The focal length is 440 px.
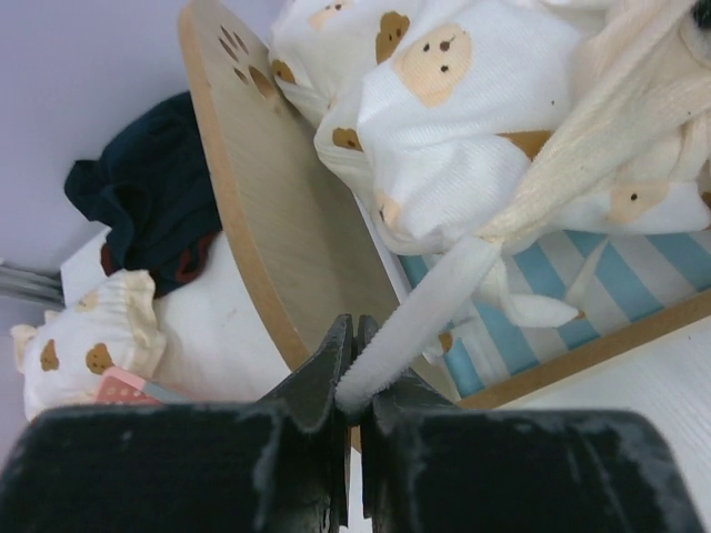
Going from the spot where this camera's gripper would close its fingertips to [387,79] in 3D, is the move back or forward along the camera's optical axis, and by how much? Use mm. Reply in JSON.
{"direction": "forward", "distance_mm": 39}

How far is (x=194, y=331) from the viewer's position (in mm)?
525

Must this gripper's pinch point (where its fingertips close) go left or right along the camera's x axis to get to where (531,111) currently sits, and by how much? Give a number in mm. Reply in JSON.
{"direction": "right", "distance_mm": 63}

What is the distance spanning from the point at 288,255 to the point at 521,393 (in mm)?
154

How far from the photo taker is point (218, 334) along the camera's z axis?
50.9 centimetres

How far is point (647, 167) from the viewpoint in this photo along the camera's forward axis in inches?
5.98

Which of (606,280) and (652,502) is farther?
(606,280)

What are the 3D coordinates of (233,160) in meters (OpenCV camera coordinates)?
(-0.062, -0.051, 0.209)

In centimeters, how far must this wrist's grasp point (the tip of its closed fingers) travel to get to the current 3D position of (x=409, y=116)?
8.8

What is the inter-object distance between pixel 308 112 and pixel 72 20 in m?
0.317

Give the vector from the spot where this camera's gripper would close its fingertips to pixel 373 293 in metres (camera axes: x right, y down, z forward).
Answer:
(0.011, 0.001, 0.163)

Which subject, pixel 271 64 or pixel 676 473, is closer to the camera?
pixel 676 473

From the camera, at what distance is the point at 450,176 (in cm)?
16.0

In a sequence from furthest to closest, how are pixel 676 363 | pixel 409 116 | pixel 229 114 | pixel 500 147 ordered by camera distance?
pixel 676 363 → pixel 229 114 → pixel 409 116 → pixel 500 147

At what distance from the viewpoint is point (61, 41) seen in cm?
46.7

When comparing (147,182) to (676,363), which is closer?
(676,363)

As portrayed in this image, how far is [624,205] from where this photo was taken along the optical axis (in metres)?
0.157

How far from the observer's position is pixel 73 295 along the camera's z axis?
0.641m

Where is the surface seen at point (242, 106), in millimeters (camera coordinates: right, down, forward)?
(-72, -96, 261)

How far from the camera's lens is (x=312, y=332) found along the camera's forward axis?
19.4 centimetres

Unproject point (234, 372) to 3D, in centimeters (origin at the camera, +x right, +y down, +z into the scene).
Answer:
(-14.2, 11.9, 48.3)

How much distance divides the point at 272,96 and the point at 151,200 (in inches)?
11.47

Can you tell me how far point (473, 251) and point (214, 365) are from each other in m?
0.465

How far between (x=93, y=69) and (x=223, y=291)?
30.1 cm

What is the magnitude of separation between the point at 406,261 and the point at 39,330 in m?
0.492

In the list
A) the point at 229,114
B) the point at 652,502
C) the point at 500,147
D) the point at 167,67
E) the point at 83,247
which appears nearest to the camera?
the point at 652,502

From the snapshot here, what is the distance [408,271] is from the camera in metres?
0.423
